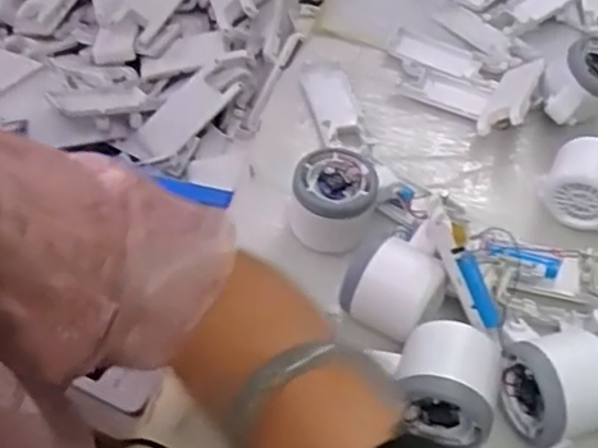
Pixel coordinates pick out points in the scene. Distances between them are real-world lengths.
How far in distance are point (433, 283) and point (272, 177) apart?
170 millimetres

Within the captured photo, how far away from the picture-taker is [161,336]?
1.116 feet

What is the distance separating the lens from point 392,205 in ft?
1.78

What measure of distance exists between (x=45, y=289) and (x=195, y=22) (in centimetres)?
49.4

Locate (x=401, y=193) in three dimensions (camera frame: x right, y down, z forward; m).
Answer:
(0.074, -0.022, 0.532)

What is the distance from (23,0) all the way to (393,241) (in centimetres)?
47.9

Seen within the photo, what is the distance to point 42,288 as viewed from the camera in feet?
0.89

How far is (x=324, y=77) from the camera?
2.080ft

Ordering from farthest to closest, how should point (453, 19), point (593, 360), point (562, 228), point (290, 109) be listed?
point (453, 19), point (290, 109), point (562, 228), point (593, 360)

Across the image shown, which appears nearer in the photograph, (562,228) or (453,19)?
(562,228)

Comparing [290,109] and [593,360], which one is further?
[290,109]

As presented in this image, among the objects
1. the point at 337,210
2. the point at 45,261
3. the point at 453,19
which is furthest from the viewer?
the point at 453,19

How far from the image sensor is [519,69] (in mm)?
644

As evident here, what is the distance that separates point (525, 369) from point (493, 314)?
5.2 cm

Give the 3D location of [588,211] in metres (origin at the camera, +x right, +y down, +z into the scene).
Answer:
(0.211, -0.009, 0.532)

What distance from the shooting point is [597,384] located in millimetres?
421

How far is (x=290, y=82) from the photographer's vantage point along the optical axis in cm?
64.1

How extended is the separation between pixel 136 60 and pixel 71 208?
1.342 ft

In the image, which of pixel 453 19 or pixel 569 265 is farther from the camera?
pixel 453 19

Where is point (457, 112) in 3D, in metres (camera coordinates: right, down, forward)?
(0.135, -0.095, 0.624)

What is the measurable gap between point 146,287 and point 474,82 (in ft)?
1.34

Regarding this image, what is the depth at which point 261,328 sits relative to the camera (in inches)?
14.18

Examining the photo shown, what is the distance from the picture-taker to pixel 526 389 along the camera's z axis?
42.5 centimetres
